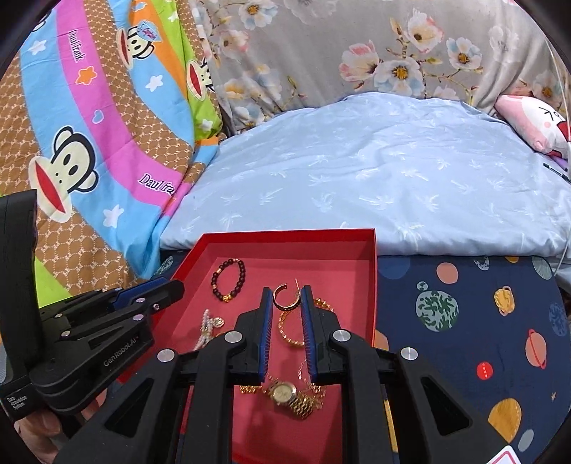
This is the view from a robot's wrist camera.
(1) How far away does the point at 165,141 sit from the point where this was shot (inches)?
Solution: 20.3 inches
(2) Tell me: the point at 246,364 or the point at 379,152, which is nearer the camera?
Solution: The point at 246,364
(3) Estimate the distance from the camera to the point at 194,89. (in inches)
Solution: 26.0 inches
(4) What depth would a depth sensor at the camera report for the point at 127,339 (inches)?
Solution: 3.1 inches
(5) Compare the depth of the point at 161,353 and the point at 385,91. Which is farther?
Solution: The point at 385,91
